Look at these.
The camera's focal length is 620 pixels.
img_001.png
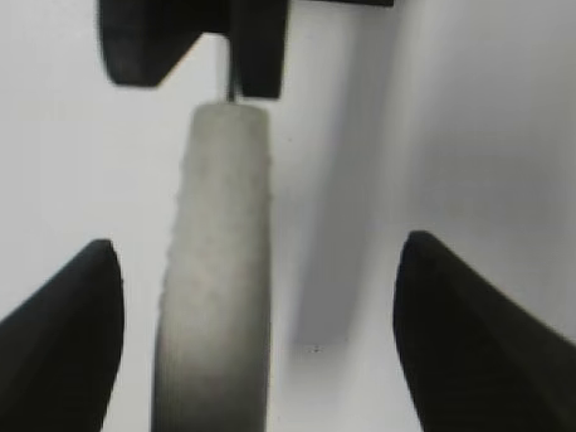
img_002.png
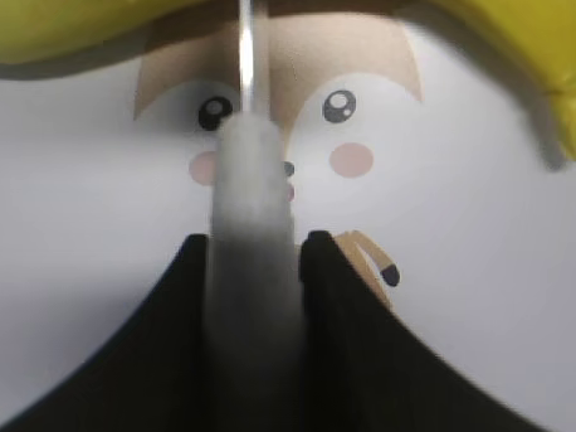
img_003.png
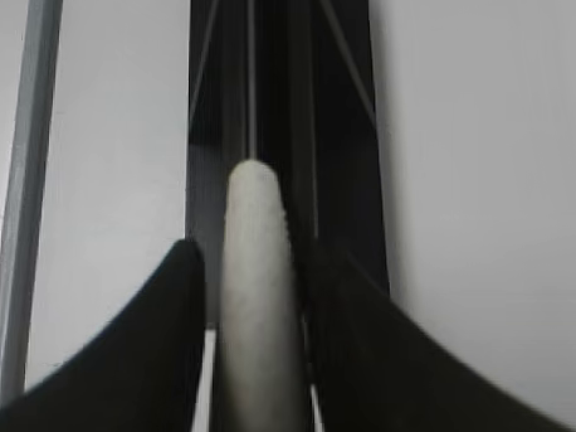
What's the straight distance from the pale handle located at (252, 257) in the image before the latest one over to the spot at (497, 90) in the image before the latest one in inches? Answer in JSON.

{"answer_in": 4.5}

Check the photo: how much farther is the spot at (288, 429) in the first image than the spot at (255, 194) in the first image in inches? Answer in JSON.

{"answer_in": 6.6}

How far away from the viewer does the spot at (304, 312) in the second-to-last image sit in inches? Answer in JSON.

{"answer_in": 4.2}

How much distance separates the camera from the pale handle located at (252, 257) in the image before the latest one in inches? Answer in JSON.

{"answer_in": 4.1}

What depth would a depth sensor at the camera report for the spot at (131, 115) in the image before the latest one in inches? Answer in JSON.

{"answer_in": 7.2}

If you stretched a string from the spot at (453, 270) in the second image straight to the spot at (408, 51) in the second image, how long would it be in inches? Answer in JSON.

{"answer_in": 2.6}

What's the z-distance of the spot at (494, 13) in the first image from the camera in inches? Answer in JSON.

{"answer_in": 6.8}

